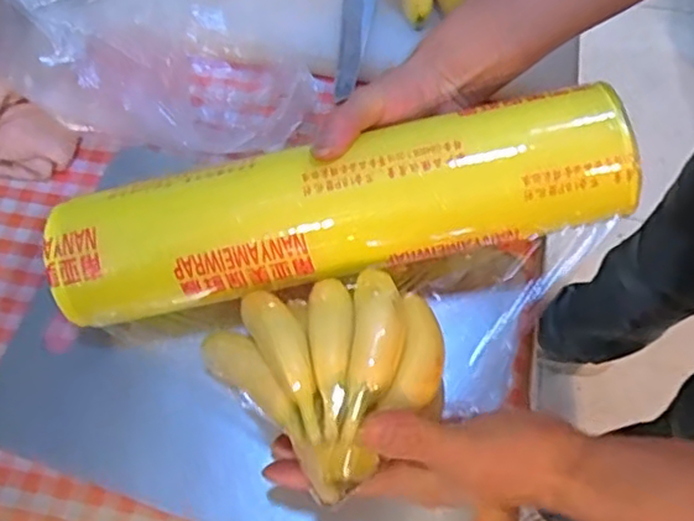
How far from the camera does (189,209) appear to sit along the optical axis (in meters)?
0.435

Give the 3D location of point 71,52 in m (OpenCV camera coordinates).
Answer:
(-0.196, -0.148, 0.468)

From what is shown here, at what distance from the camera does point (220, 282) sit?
0.432 meters

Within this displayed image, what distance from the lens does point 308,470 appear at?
1.272 ft

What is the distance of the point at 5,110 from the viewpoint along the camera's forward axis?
53.8cm

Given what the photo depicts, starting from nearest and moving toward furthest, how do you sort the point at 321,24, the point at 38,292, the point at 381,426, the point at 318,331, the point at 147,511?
the point at 381,426, the point at 318,331, the point at 147,511, the point at 38,292, the point at 321,24

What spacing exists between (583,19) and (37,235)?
43.3 cm

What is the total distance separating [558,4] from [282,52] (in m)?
0.238

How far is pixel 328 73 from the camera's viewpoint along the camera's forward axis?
1.892 feet

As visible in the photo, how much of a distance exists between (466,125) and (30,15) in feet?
1.031

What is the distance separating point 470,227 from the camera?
426 mm

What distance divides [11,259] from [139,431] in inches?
6.85

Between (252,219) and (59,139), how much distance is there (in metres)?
0.217

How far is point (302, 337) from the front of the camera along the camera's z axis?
407 mm

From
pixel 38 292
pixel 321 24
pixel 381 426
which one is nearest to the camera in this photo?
pixel 381 426

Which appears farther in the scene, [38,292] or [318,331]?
[38,292]

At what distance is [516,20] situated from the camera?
435 millimetres

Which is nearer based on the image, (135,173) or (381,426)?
(381,426)

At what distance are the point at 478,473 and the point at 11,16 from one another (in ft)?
1.411

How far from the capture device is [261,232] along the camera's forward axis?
1.450ft

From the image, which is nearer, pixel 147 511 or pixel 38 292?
pixel 147 511

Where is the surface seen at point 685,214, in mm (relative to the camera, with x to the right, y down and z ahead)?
(363, -51, 740)

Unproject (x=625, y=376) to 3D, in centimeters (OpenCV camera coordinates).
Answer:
(51.1, 20.8, 130.8)
